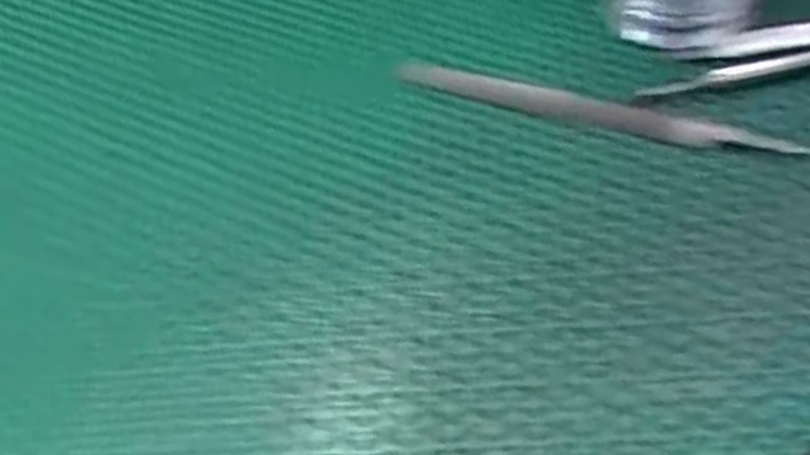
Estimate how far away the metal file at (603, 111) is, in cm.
46.3
